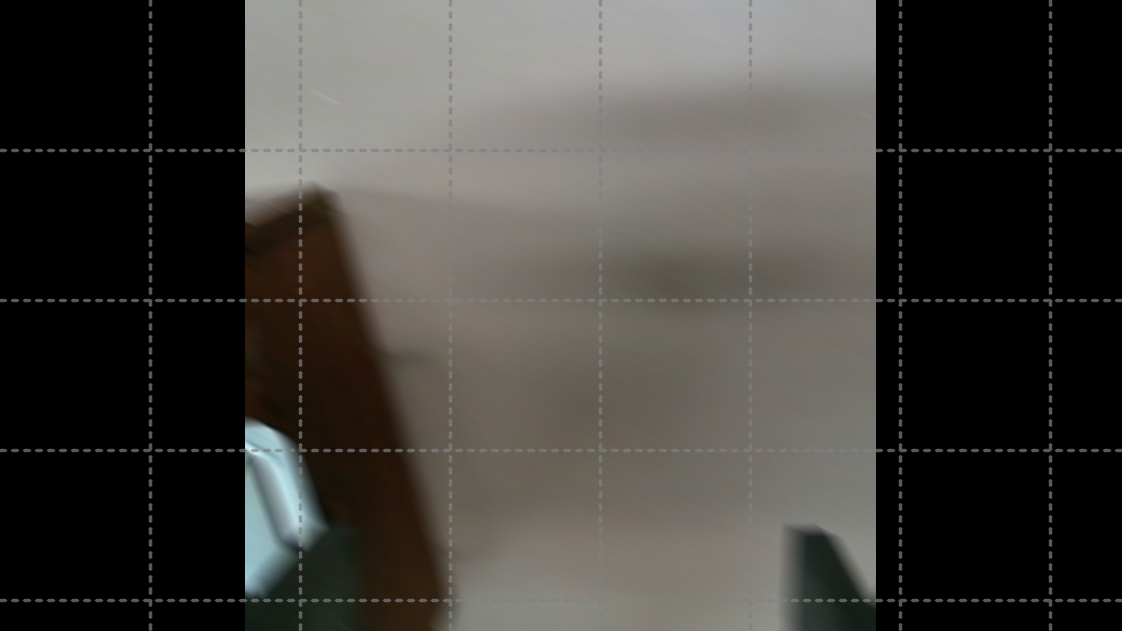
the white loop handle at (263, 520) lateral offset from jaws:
left by 0.171 metres
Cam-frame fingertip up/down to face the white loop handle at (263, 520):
down
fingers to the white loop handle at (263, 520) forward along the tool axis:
0.203 metres
